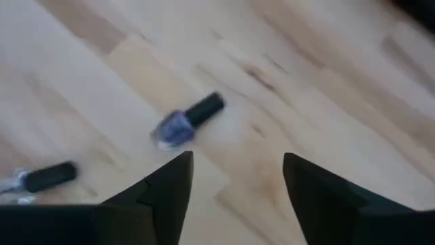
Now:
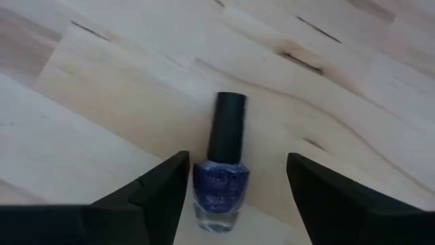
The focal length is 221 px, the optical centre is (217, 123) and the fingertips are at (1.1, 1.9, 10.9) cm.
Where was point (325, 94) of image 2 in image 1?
[271, 103]
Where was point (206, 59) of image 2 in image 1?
[203, 67]
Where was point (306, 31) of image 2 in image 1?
[267, 63]
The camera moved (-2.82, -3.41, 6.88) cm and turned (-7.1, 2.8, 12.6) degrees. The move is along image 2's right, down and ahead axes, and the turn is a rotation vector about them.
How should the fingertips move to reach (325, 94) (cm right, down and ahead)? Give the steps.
Same point in image 1: (271, 103)
Lens distortion: small
Corrected for the turn = (271, 103) rotated by (7.1, -2.8, -12.6) degrees = (252, 65)
Shift in x = 252 − 325 = -73 px
Pixels from centre = 252 − 217 = 35 px
Depth = (focal length × move right − pixels from centre × move ahead) ÷ shift = (221 × (-2.82) − 35 × 6.88) ÷ (-73) = (-623.22 − 240.8) ÷ (-73) = -864.02 ÷ (-73) = 11.8 cm
Right of the camera = (x − centre x) × depth ÷ focal length = (325 − 217) × 11.8 ÷ 221 = 5.8 cm
Down from the camera = (y − centre y) × depth ÷ focal length = (94 − 123) × 11.8 ÷ 221 = -1.5 cm
From the fingertips = (right, down, depth) − fingertips = (5.8, -1.5, 11.8) − (1.1, 1.9, 10.9) = (4.7, -3.4, 0.9) cm
Between the fingers? no
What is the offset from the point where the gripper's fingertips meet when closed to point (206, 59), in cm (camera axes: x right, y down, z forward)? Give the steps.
Same point in image 1: (203, 67)
Lens distortion: small
Corrected for the turn = (203, 67) rotated by (7.1, -2.8, -12.6) degrees = (176, 42)
Shift in x = 176 − 206 = -30 px
Pixels from centre = 176 − 217 = -41 px
Depth = (focal length × move right − pixels from centre × move ahead) ÷ shift = (221 × (-2.82) − (-41) × 6.88) ÷ (-30) = (-623.22 − (-282.08)) ÷ (-30) = -341.14 ÷ (-30) = 11.4 cm
Right of the camera = (x − centre x) × depth ÷ focal length = (206 − 217) × 11.4 ÷ 221 = -0.6 cm
Down from the camera = (y − centre y) × depth ÷ focal length = (59 − 123) × 11.4 ÷ 221 = -3.3 cm
From the fingertips = (right, down, depth) − fingertips = (-0.6, -3.3, 11.4) − (1.1, 1.9, 10.9) = (-1.7, -5.2, 0.5) cm
Between the fingers? no
